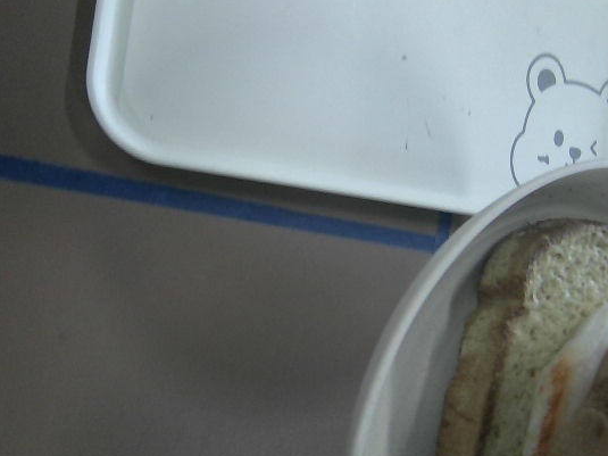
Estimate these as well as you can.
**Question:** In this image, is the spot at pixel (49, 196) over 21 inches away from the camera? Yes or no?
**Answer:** No.

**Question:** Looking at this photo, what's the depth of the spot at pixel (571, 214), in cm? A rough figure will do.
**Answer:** The depth is 19 centimeters.

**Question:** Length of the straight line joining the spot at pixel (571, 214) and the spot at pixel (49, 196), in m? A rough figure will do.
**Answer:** That's roughly 0.21 meters.

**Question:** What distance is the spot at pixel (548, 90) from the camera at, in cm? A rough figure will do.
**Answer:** 33 centimeters or so.

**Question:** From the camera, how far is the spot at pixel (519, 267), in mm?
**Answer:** It's roughly 167 millimeters from the lens.

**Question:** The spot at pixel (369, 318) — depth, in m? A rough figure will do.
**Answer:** The depth is 0.30 meters.

